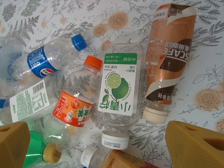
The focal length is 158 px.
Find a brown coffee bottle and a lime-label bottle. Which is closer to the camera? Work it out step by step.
Brown coffee bottle: at (168, 56), depth ~ 20.4 cm
Lime-label bottle: at (120, 92), depth ~ 23.2 cm
Depths: 20.4 < 23.2
Closer: brown coffee bottle
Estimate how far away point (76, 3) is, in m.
0.365
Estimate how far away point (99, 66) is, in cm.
26.5
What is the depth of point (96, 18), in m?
0.333
